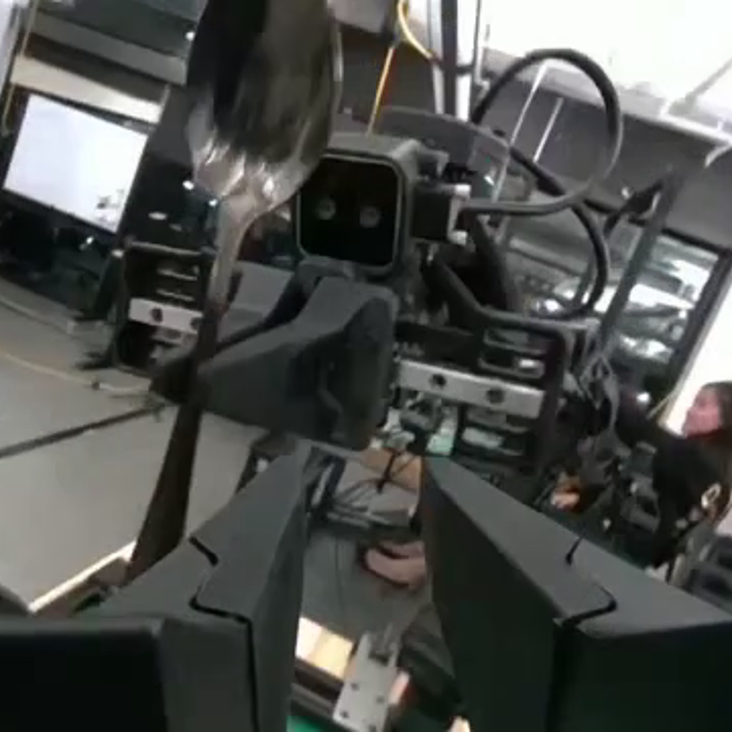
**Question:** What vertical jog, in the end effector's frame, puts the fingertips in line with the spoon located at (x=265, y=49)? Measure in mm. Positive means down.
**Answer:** -74

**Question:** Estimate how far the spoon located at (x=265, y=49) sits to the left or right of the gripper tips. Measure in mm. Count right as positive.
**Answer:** -19

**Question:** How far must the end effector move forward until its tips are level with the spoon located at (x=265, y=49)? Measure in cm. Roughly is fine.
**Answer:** 8

